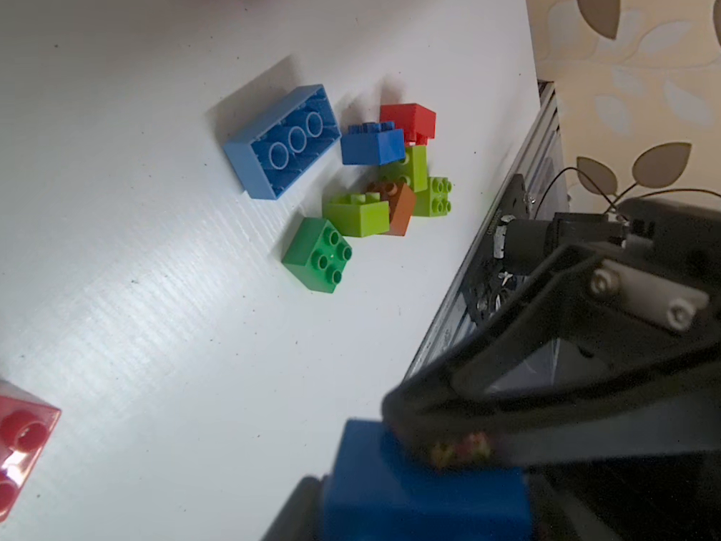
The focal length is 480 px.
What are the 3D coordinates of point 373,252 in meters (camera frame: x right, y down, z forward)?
(0.013, -0.014, 0.363)

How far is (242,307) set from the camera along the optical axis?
0.273 metres

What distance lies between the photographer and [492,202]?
54.5 centimetres

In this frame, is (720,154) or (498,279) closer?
(498,279)

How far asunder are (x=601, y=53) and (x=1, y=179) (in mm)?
711

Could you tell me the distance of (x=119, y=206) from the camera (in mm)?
215

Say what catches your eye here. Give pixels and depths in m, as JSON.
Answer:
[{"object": "blue brick", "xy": [423, 514], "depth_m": 0.076}]

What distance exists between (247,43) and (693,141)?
69.1 centimetres

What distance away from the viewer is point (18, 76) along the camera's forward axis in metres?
0.182

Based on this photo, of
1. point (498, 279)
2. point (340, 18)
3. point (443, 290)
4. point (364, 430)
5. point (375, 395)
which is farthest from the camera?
point (498, 279)

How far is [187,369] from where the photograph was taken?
25.1cm

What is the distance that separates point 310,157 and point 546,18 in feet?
1.846

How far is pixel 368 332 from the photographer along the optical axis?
0.370 m

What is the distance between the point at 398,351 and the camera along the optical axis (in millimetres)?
409

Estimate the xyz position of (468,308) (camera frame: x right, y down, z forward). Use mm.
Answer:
(120, 38, 512)

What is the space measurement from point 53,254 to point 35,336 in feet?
0.095

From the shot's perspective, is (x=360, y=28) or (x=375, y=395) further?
(x=375, y=395)

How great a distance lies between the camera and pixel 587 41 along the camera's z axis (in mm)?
639
